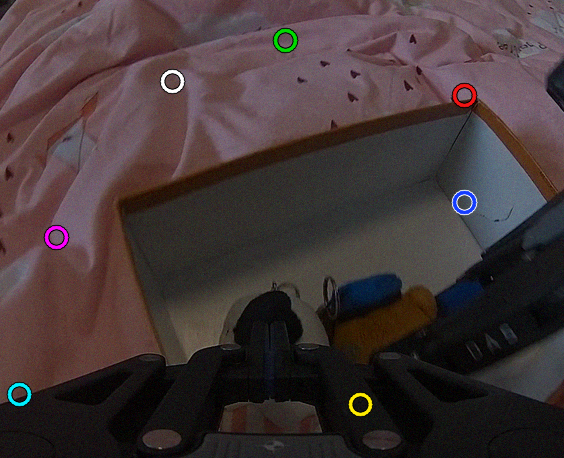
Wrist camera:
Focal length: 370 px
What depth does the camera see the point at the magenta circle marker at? ~0.280 metres
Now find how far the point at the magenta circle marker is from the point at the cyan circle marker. ~0.153 metres
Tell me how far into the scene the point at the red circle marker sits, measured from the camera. ~0.365 metres
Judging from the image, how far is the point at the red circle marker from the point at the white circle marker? ~0.325 metres
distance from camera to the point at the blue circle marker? ~0.330 metres
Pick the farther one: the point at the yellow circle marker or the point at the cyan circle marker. The point at the cyan circle marker
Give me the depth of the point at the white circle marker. ~0.382 metres
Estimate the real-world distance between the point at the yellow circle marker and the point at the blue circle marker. ~0.311 metres
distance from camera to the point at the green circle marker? ~0.453 metres
